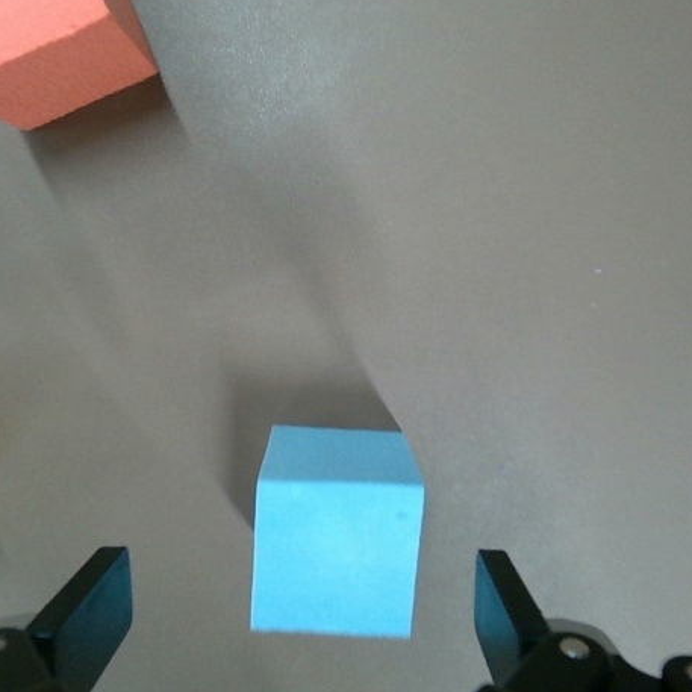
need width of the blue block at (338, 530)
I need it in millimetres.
Probably around 60 millimetres.
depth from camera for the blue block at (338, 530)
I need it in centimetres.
Its depth is about 21.2 centimetres.
